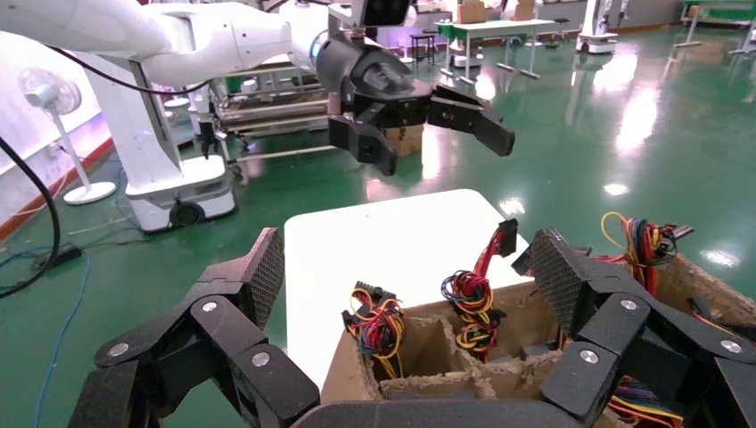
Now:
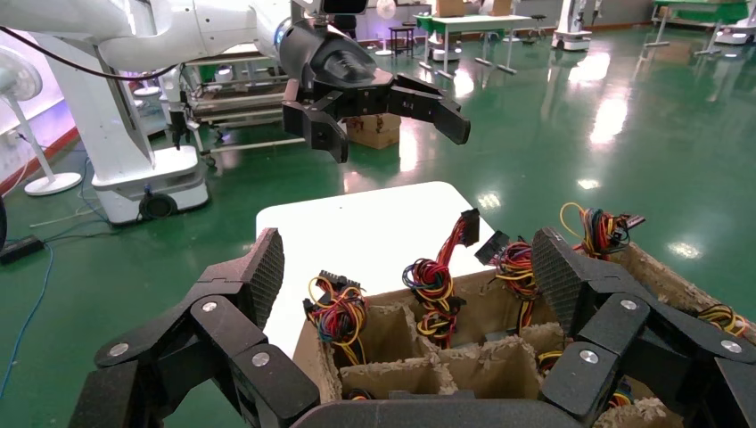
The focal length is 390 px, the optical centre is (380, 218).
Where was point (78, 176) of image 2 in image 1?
[113, 186]
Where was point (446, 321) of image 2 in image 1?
[486, 334]
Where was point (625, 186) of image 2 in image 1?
[657, 192]
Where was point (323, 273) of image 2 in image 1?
[359, 284]
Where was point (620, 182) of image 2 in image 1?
[652, 187]
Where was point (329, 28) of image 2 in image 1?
[366, 41]
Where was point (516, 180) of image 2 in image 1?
[542, 186]
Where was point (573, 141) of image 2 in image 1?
[600, 146]
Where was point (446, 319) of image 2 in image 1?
[486, 332]
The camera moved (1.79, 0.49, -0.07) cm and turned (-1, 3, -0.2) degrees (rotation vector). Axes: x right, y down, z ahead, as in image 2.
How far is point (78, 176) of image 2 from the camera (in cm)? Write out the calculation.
Same point in image 1: (113, 186)
Lens distortion: small
With the camera's turn undone = (113, 186) rotated by (1, -3, 0.2) degrees = (82, 177)
Parallax in x = 82 - 78 = 4 px, too small to triangulate
Estimated depth ≈ 250.9 cm
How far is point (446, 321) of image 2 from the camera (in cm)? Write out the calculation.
Same point in image 1: (486, 334)
Lens distortion: small
With the camera's turn undone = (486, 334) rotated by (1, -3, 0.2) degrees = (464, 326)
Parallax in x = 464 - 446 = 18 px
Pixels from centre = 464 - 380 = 84 px
Depth = (focal length * move right - pixels from centre * move ahead) / parallax = (390 * 1.79 - 84 * (-0.07)) / 18 = (698.1 - (-5.88)) / 18 = 703.98 / 18 = 39.1 cm
